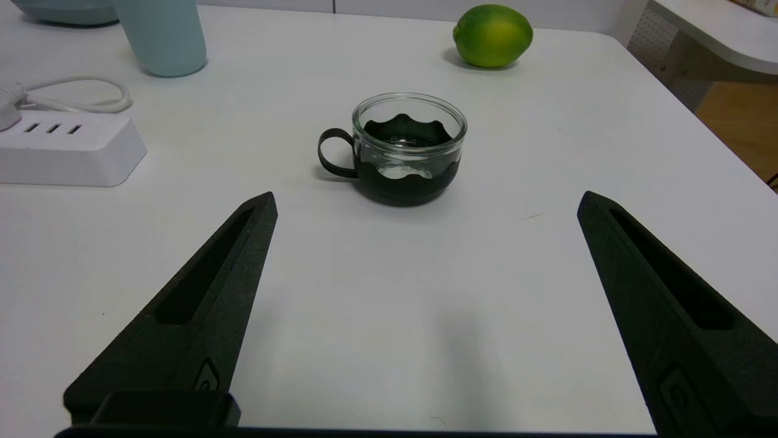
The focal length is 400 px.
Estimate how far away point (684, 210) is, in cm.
28.9
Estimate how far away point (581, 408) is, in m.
0.180
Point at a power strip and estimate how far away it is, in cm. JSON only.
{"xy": [63, 148], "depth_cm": 25.2}
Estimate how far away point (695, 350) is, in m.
0.069
